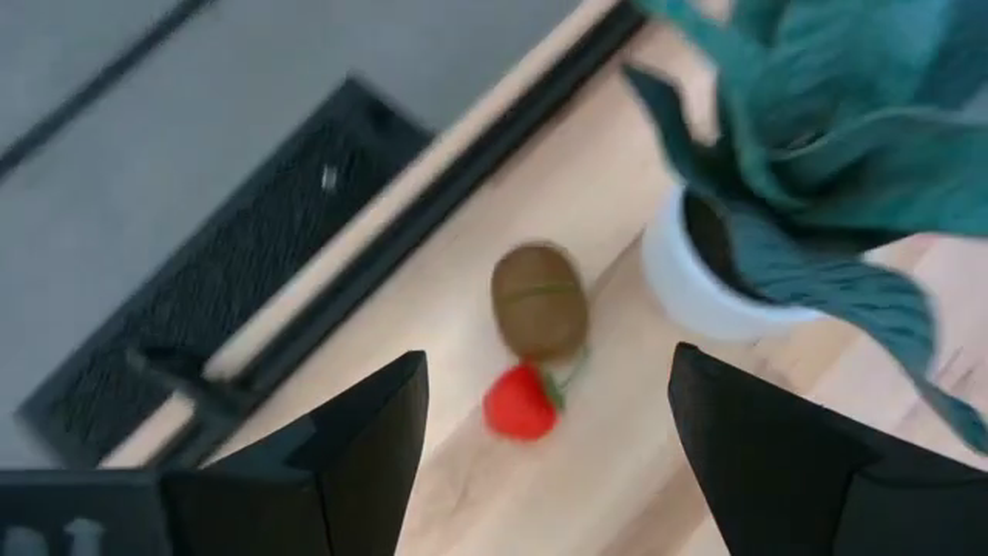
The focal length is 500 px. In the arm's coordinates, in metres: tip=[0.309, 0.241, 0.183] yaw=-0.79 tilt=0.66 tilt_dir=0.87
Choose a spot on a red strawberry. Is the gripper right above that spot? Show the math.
Red strawberry: pixel (524, 405)
Where the gripper would land: (540, 412)
Gap right in the picture ≈ -0.009 m
Gap up in the picture ≈ 0.004 m
Picture right, in the arm's axes = (cos(yaw), sin(yaw)) = (cos(-0.79), sin(-0.79)) = (0.704, -0.710)
Picture up, in the arm's axes = (-sin(yaw), cos(yaw)) = (0.710, 0.704)
Move = gap right * picture right + gap up * picture up = -0.009 * (0.704, -0.710) + 0.004 * (0.710, 0.704) = (-0.003, 0.009) m
Target = tip + move = (0.309, 0.241) + (-0.003, 0.009) = (0.306, 0.250) m
Length of the move = sqrt((-0.003)^2 + 0.009^2) = 0.009 m
Lined up (within 0.02 m)? 0.009 < 0.02, so yes
